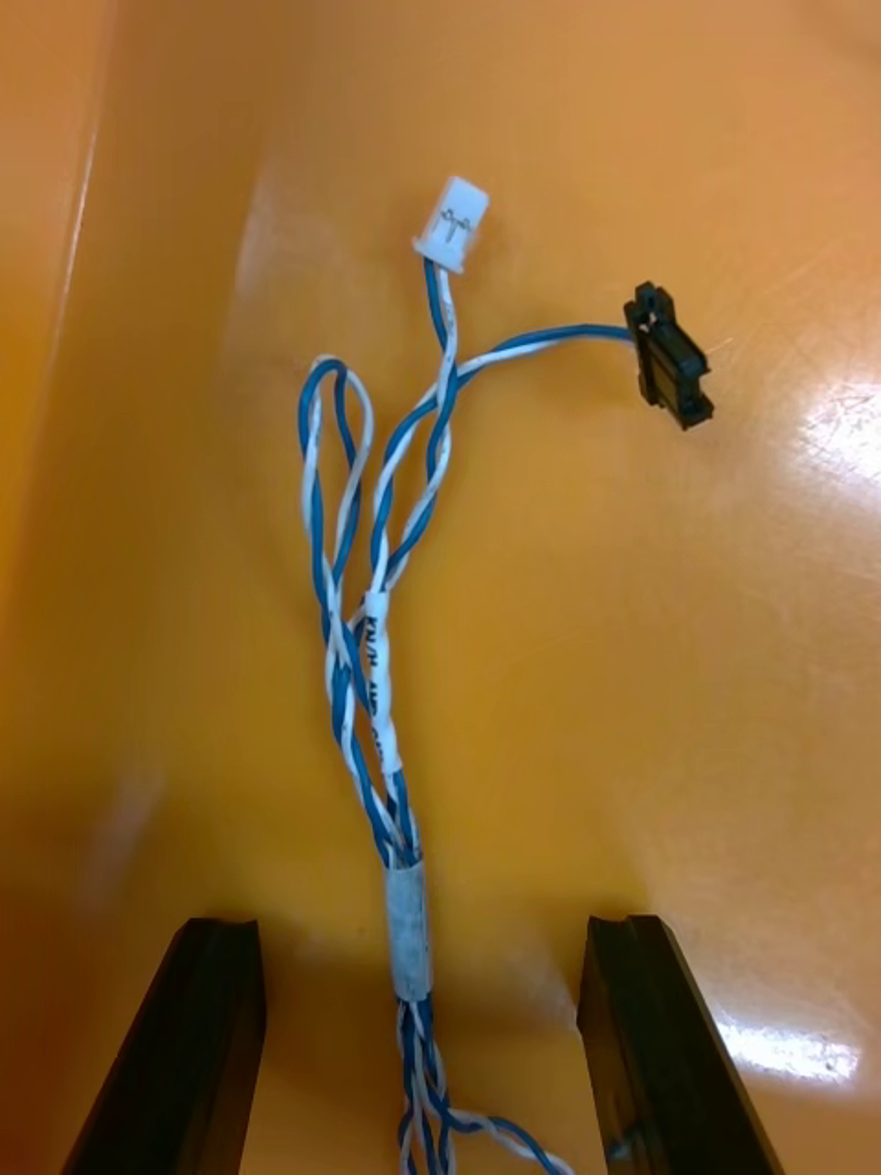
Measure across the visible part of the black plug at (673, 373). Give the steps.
Physical size ≈ 1.4 cm
Endpoints: (656, 288), (685, 428)
Size in the image = √((685 - 656)² + (428 - 288)²) = 143 px
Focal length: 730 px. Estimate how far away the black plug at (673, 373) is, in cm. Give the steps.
Distance from the camera = focal length · physical size / size in the image = 730 · 1.4 / 143 = 7.1 cm
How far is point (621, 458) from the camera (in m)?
0.088
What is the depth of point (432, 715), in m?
0.095
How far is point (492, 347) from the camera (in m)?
0.085
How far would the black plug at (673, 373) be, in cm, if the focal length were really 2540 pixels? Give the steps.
Distance from the camera = focal length · physical size / size in the image = 2540 · 1.4 / 143 = 24.9 cm
